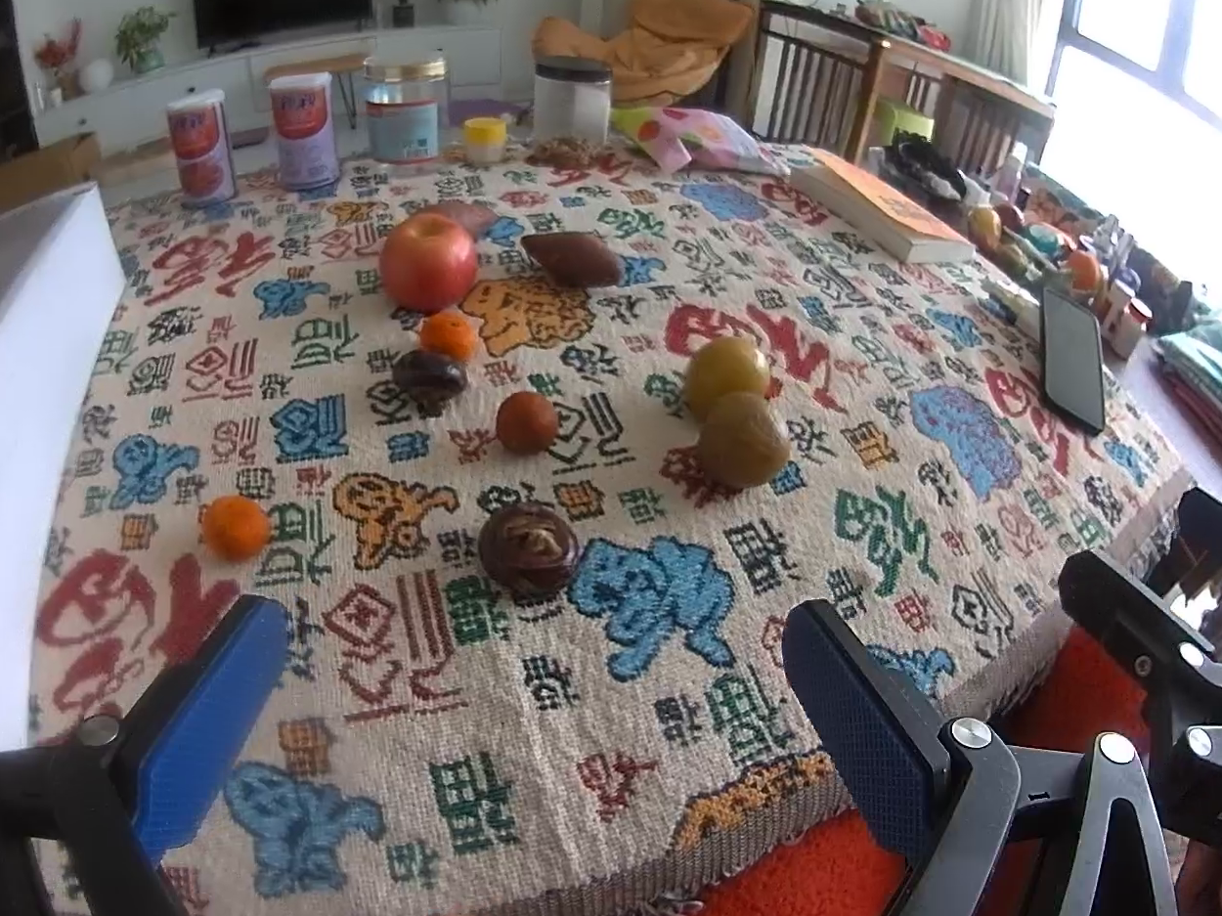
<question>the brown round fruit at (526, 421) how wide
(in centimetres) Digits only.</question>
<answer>3.1</answer>
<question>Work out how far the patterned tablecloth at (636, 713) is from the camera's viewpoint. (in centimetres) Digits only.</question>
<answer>21.2</answer>
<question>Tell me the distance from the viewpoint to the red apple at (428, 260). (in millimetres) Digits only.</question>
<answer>366</answer>
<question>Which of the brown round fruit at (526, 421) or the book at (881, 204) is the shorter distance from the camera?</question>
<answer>brown round fruit</answer>
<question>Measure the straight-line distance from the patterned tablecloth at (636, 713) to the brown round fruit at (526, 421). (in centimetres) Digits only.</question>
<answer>14.5</answer>
